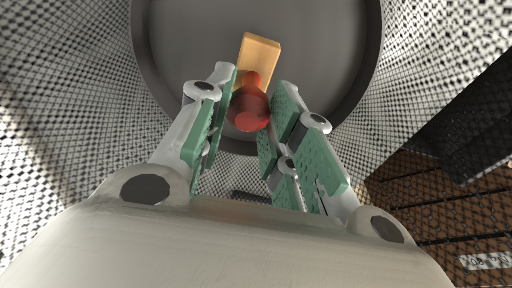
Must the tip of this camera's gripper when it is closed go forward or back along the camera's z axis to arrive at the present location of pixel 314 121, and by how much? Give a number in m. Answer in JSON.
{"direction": "back", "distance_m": 0.038}

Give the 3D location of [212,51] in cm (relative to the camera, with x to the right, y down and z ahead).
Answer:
(-4.3, -9.1, 19.5)

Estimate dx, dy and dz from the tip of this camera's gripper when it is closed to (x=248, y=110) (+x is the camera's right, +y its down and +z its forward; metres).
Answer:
(0.001, -0.004, -0.010)

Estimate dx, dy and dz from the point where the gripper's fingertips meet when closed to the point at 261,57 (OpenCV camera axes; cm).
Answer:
(1.0, -5.0, 2.5)

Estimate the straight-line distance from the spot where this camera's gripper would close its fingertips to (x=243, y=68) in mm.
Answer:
54

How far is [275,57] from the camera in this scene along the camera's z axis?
152mm

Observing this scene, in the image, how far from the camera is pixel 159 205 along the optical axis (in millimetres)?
35

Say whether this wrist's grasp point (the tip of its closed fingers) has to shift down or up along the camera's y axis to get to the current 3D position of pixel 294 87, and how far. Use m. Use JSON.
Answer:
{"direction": "up", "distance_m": 0.019}

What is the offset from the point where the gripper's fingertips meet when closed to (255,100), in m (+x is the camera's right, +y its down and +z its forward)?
(0.005, -0.010, -0.008)

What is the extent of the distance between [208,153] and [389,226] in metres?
0.085

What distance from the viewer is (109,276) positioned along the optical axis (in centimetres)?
2.4

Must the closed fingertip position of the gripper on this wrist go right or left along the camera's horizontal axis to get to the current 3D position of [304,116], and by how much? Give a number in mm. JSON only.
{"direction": "right", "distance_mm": 28}

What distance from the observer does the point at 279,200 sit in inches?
3.97

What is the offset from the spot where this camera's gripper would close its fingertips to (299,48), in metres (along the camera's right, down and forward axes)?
(0.047, -0.074, 0.060)

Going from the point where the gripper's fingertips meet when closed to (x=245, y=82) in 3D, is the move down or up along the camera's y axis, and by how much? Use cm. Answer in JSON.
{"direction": "up", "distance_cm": 3.0}

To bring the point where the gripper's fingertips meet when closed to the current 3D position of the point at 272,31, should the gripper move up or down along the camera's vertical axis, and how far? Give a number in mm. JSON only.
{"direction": "up", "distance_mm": 86}

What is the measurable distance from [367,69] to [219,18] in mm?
142

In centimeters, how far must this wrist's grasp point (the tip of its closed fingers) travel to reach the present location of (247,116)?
0.7

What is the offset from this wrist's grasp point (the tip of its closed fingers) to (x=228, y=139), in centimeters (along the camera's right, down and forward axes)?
(-3.2, 1.0, 13.7)

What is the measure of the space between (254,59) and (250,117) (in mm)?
60
